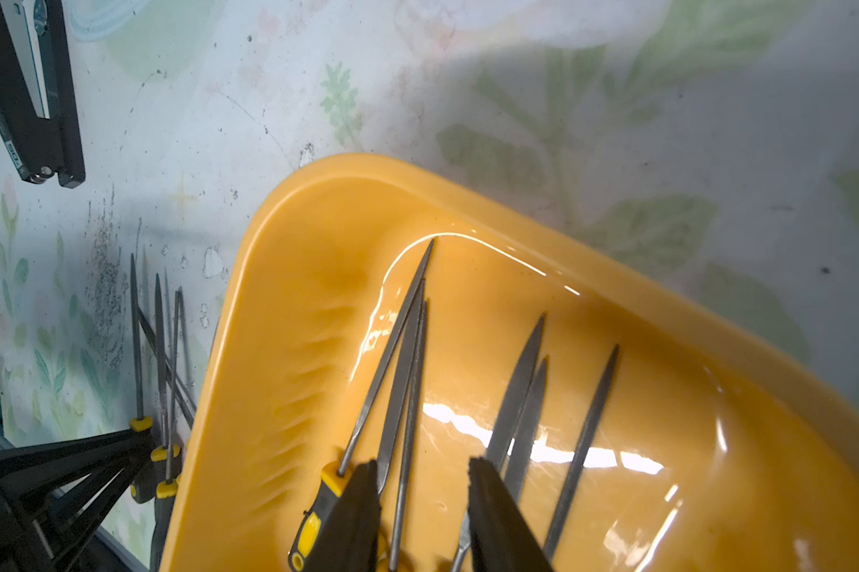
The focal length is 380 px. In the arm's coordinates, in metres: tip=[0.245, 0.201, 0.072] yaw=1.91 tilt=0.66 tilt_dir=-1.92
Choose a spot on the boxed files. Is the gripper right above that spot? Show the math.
Boxed files: pixel (516, 397)
Spot straight below the gripper: (492, 393)
Error right in the picture ≈ 0.009 m
Error up in the picture ≈ 0.000 m
Picture right, in the arm's axes = (cos(yaw), sin(yaw)) = (cos(1.91), sin(1.91)) = (-0.333, 0.943)
Picture up, in the arm's axes = (-sin(yaw), cos(yaw)) = (-0.943, -0.333)
Move = error right × picture right + error up × picture up = 0.009 × (-0.333, 0.943) + 0.000 × (-0.943, -0.333) = (-0.003, 0.008) m
Target = tip + move = (0.245, 0.201) + (-0.003, 0.008) = (0.242, 0.209) m
Distance to move = √((-0.003)² + 0.008²) = 0.009 m
Lined up (within 0.02 m)? 0.009 < 0.02, so yes
